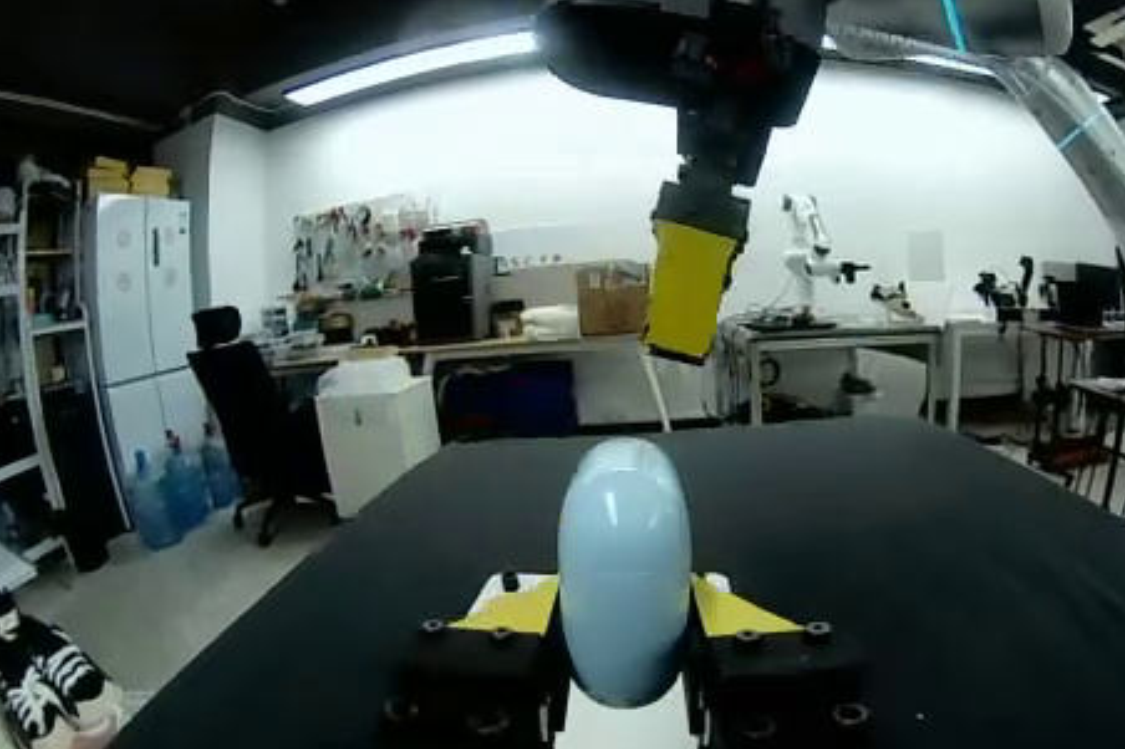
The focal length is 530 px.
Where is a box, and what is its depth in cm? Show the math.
Location: (611, 289)
Endpoints: (613, 262), (613, 334)
Apparent span = 334 - 262 = 72 px
True span ~ 34.8 cm
Depth = focal length * true span / apparent span = 530 * 34.8 / 72 = 256.2 cm
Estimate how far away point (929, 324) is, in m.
2.206
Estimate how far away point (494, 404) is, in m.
2.870
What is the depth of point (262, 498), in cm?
220.5
